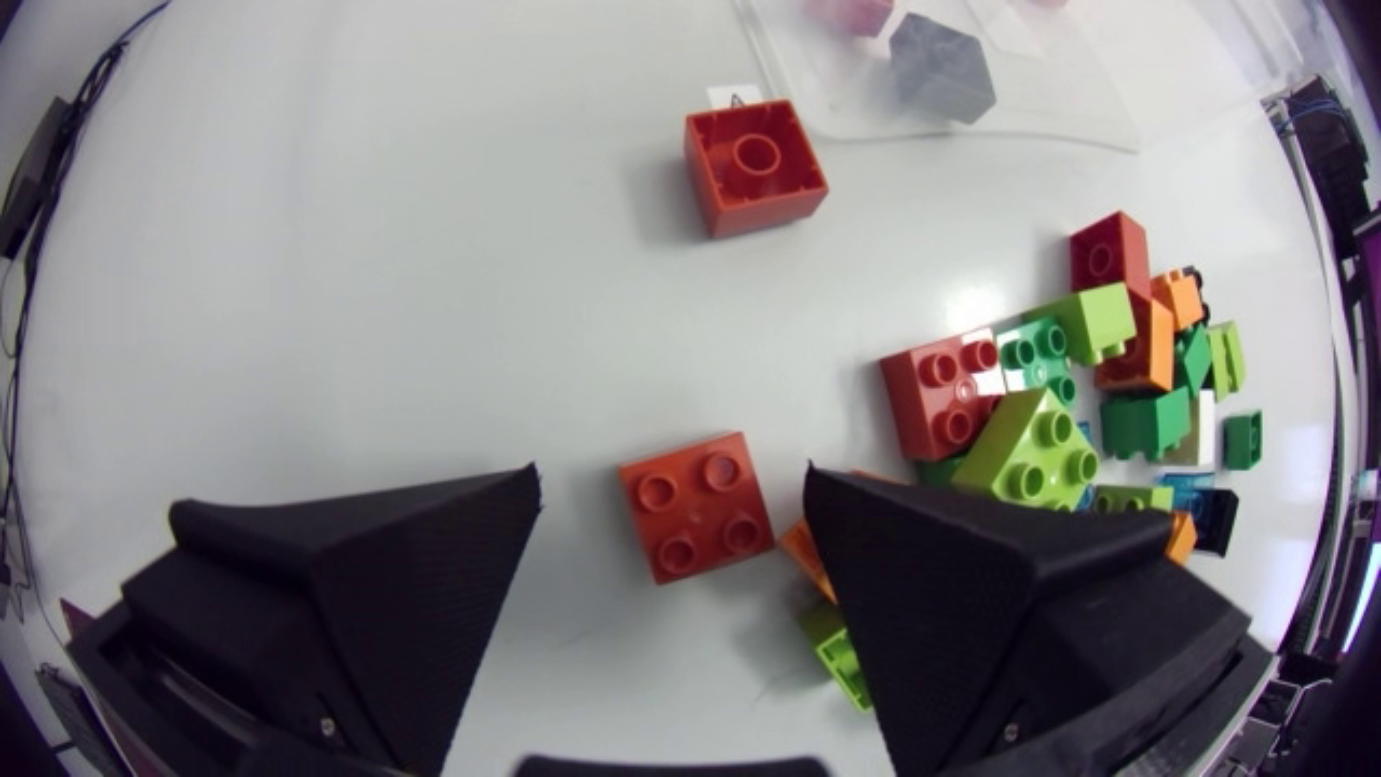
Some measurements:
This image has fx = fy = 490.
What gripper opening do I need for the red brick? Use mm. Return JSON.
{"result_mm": 30}

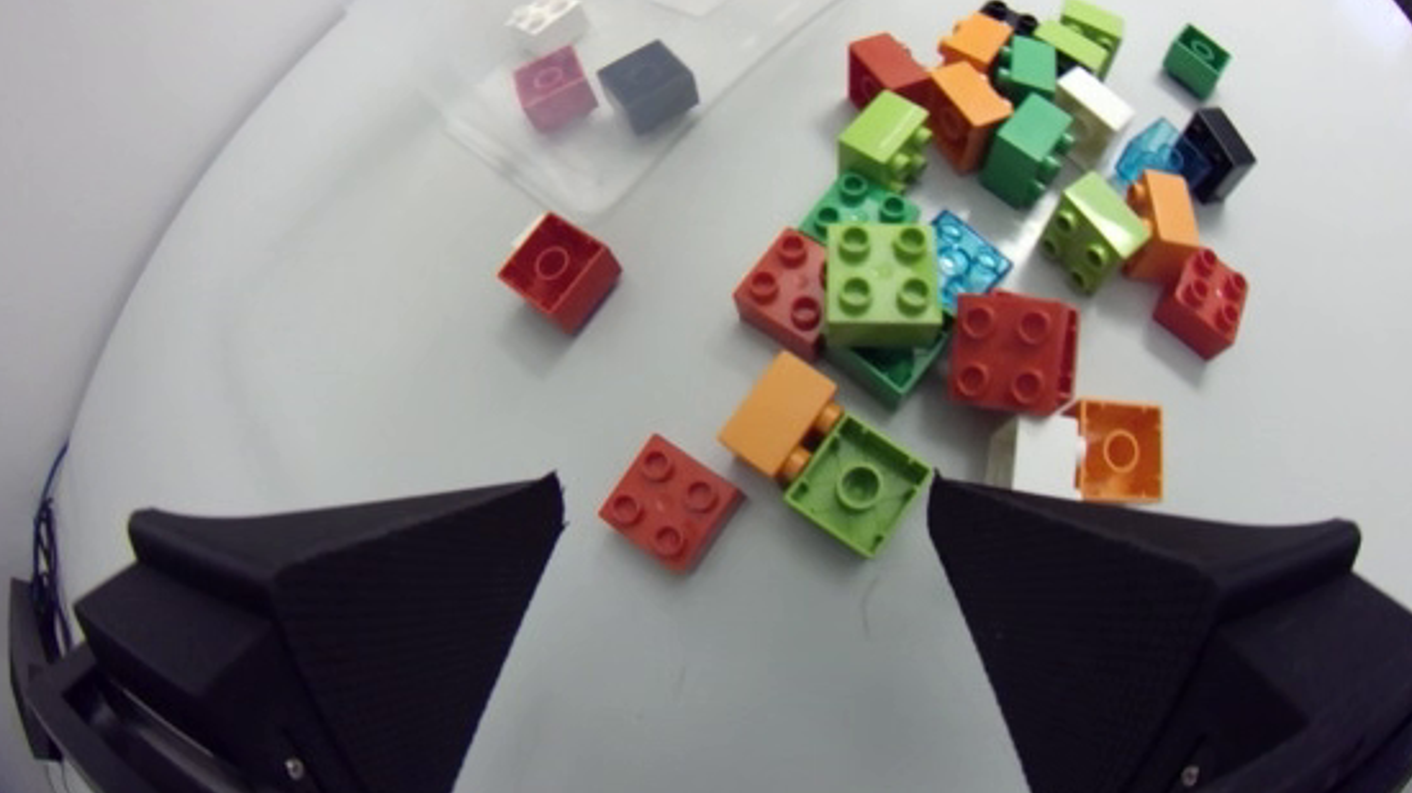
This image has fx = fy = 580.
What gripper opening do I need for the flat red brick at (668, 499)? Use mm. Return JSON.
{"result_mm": 33}

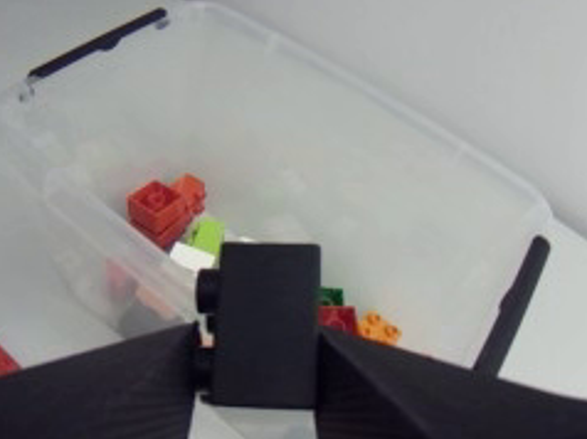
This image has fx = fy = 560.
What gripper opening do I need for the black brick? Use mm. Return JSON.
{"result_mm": 20}

